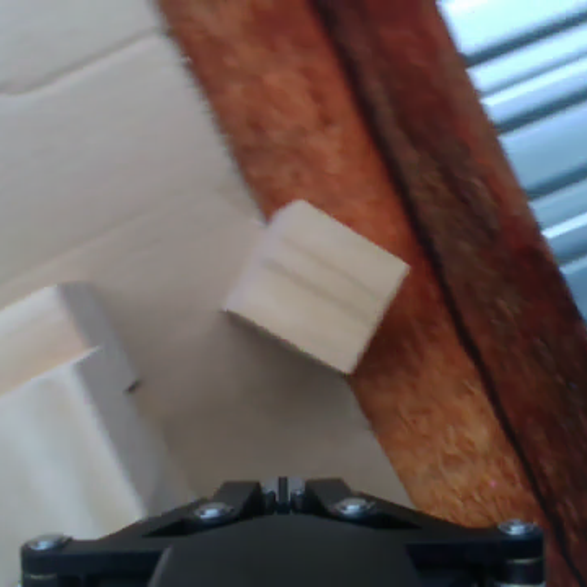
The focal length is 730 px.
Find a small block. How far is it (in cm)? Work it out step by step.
Location: (318, 284)
Edges: (287, 341), (349, 228)
Size in the image = sqrt((349 - 287)^2 + (341 - 228)^2) = 129 px
Real size ≈ 5.8 cm
Distance from the camera = focal length * real size / size in the image = 730 * 5.8 / 129 = 32.8 cm
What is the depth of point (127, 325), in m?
0.380
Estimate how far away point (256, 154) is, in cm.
38.7
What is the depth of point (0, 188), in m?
0.372
